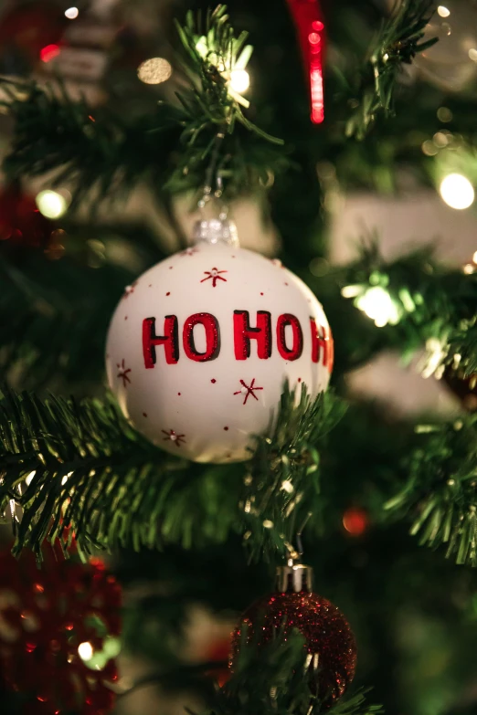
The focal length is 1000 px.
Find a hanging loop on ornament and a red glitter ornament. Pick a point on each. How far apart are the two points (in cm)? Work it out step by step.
Hanging loop on ornament: at (215, 195), depth ≈ 39.2 cm
Red glitter ornament: at (311, 625), depth ≈ 33.5 cm
Difference in the image plane ≈ 15.7 cm
Depth difference = 39.2 - 33.5 = 5.7 cm
Total distance = √(difference in the image plane² + depth difference²) = √(15.7² + 5.7²) = 16.7 cm
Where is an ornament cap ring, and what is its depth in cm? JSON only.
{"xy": [216, 231], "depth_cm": 38.3}
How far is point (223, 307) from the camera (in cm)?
34.3
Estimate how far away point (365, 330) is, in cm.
45.0
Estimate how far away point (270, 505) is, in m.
0.328
